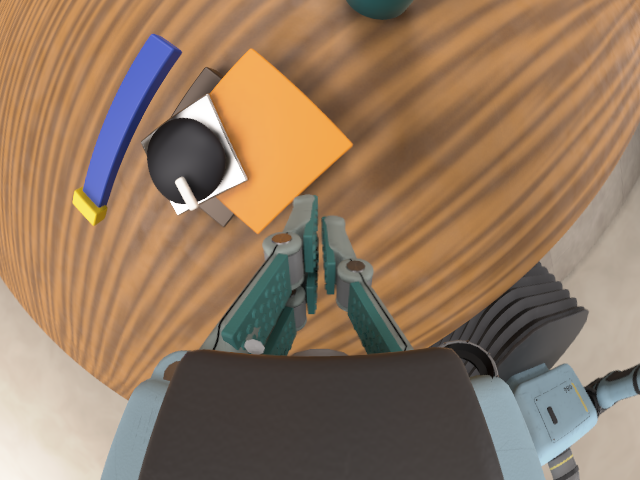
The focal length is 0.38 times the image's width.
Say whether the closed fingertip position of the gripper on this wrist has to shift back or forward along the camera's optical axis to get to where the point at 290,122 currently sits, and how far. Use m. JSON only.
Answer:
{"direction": "forward", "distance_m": 0.031}

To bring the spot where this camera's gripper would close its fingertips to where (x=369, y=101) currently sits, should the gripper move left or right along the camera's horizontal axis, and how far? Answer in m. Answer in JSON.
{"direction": "right", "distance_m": 0.048}

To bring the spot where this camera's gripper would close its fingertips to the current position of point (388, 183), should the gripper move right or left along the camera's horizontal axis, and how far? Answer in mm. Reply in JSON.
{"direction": "right", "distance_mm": 73}

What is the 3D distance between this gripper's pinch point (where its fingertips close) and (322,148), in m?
0.08

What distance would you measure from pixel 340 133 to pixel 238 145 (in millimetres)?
78

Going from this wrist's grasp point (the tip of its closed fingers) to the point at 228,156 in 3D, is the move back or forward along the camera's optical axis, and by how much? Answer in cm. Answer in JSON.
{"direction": "forward", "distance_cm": 3.7}

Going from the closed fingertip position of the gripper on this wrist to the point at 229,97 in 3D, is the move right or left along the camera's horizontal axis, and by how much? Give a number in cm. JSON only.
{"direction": "left", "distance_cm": 6.8}

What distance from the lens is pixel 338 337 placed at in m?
0.37

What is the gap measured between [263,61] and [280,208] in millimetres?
117

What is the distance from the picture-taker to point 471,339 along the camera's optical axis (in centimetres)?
48.3

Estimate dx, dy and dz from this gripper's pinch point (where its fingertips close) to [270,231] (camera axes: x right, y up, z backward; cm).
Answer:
(-5.7, 1.2, -14.7)

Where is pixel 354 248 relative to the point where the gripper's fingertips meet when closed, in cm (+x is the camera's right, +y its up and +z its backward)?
(4.1, -0.8, -15.6)

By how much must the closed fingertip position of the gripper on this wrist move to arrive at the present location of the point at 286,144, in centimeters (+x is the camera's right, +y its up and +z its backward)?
(-2.5, 7.3, -3.9)

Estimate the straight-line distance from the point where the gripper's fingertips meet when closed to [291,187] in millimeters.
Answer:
74

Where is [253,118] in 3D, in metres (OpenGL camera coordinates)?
(-0.049, 0.090, -0.162)

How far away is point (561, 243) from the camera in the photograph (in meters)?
1.20

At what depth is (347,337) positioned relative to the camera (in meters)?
0.37

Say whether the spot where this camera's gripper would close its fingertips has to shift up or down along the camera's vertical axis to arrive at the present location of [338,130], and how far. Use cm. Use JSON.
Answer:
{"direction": "up", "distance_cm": 8.2}

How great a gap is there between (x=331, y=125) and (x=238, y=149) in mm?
73

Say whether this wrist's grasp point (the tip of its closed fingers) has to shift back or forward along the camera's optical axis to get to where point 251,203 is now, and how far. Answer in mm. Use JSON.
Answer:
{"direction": "forward", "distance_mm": 62}
